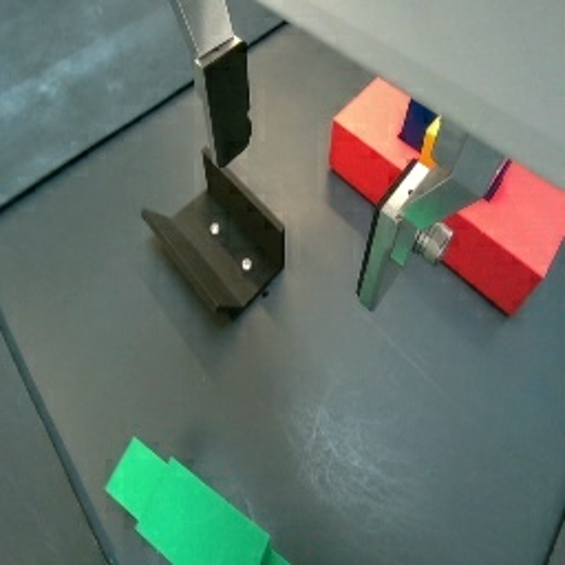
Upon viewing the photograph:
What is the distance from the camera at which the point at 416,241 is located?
115 millimetres

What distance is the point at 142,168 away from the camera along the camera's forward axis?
1.395 feet

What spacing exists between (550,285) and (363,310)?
19.8 centimetres

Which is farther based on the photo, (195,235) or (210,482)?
(195,235)

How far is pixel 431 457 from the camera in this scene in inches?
10.99

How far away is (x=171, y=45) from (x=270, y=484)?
0.447 m

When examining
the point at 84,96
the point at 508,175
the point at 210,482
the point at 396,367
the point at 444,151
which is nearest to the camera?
the point at 444,151

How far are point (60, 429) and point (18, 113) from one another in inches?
11.39

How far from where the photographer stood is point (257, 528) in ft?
0.559

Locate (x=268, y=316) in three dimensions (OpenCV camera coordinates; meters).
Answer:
(-0.008, 0.025, 0.337)

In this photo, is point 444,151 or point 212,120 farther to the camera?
point 212,120

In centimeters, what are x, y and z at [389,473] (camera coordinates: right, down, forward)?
(9.1, 11.5, 27.4)

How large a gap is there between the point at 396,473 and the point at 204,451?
6.14 inches

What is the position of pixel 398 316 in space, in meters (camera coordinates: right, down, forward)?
(0.119, 0.025, 0.336)

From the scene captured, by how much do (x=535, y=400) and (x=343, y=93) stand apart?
14.35 inches

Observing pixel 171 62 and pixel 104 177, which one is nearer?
pixel 104 177

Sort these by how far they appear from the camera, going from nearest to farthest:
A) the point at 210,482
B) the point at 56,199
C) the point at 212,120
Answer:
the point at 212,120 < the point at 210,482 < the point at 56,199

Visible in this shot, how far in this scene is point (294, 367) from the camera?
314 mm

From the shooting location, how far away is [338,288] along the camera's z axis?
350 millimetres

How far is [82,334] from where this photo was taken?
32.8 centimetres

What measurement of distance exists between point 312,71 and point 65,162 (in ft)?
1.158

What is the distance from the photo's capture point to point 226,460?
0.279 metres

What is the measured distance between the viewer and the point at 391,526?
0.258 metres
